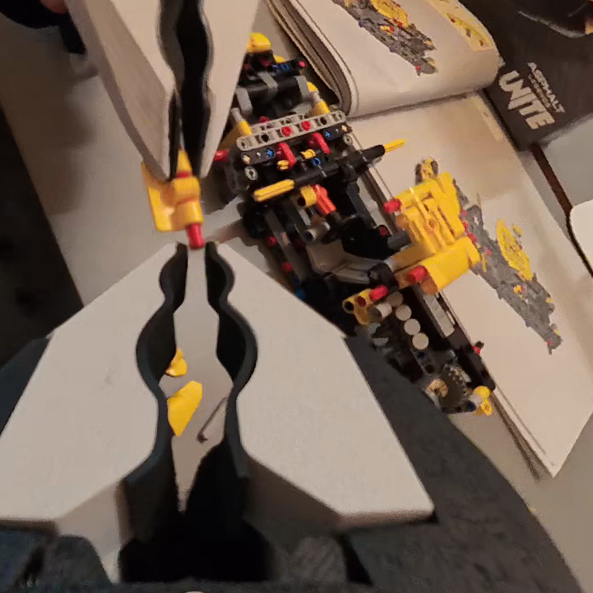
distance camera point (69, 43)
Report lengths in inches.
6.0 in
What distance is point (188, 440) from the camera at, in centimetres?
19.8 cm
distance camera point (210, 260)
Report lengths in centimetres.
12.3 cm
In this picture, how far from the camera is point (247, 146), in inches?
9.4 in
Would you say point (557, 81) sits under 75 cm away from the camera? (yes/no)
yes
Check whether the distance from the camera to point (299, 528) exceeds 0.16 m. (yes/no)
no
